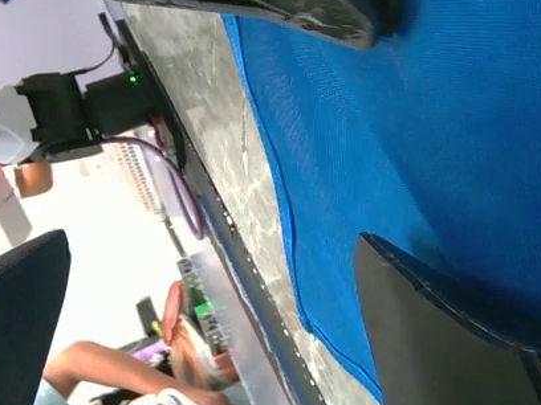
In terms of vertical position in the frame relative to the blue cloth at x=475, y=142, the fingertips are further down.
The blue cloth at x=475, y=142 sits 7.5 centimeters from the gripper's fingertips.
